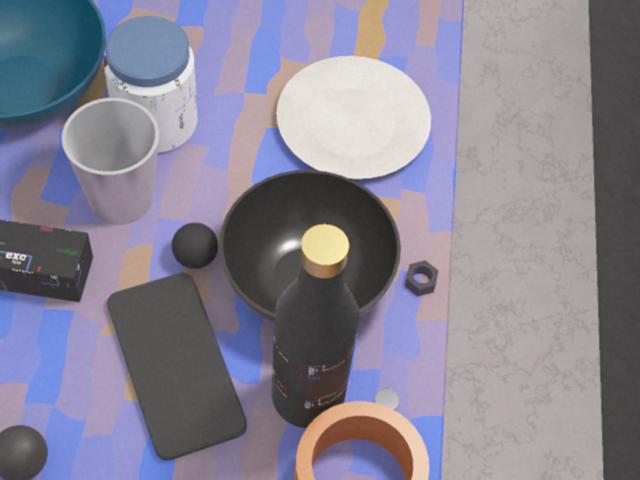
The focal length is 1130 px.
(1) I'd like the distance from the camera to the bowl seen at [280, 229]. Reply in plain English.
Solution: Looks like 38.8 inches.
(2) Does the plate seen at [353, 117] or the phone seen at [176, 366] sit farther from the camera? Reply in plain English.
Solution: The plate is the more distant one.
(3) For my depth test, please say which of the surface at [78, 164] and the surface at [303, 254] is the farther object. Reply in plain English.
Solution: Farther: the surface at [78, 164]
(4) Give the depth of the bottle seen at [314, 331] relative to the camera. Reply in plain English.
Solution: I'd estimate 30.5 inches.
